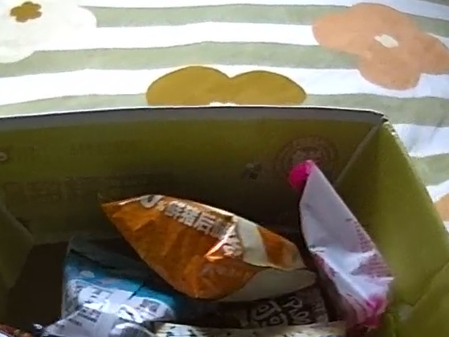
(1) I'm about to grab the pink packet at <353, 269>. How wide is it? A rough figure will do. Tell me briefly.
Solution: Just about 4 cm.
